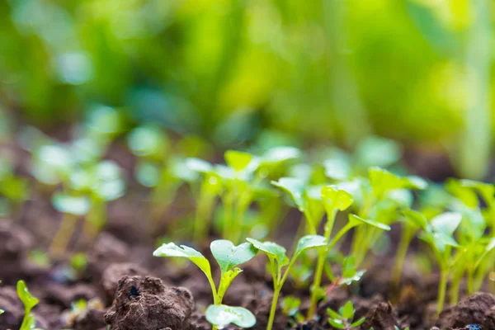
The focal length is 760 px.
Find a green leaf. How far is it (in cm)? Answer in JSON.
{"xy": [186, 254], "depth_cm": 25.1}
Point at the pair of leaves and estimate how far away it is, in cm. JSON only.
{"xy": [280, 250], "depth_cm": 26.8}
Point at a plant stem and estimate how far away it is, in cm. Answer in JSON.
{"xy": [401, 254], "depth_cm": 37.5}
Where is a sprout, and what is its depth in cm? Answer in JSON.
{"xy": [442, 247], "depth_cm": 28.3}
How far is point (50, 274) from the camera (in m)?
0.345
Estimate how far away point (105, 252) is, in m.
0.357
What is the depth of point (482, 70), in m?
0.487
